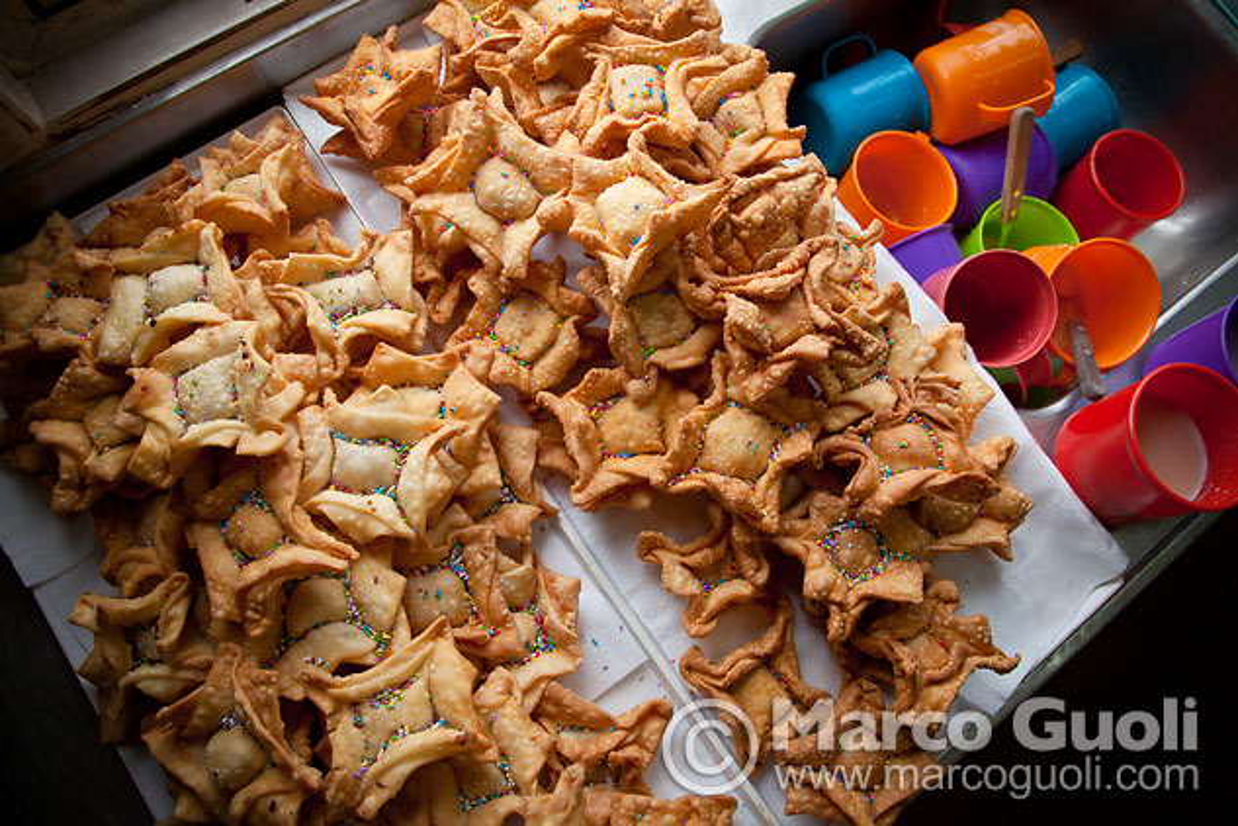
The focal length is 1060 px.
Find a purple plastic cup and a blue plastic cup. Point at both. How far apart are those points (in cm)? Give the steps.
Purple plastic cup: at (992, 173), depth ≈ 72.2 cm
Blue plastic cup: at (859, 102), depth ≈ 71.6 cm
Gap across the image ≈ 10.3 cm
Depth gap = 72.2 - 71.6 = 0.6 cm
Distance = sqrt(gap across the image^2 + depth gap^2) = sqrt(10.3^2 + 0.6^2) = 10.3 cm
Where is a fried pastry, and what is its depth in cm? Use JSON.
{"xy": [755, 682], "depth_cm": 56.8}
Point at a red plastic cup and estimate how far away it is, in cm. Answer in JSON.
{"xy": [998, 304], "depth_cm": 65.9}
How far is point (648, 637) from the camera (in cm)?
58.3
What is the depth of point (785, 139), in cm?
60.6
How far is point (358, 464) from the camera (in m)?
0.534
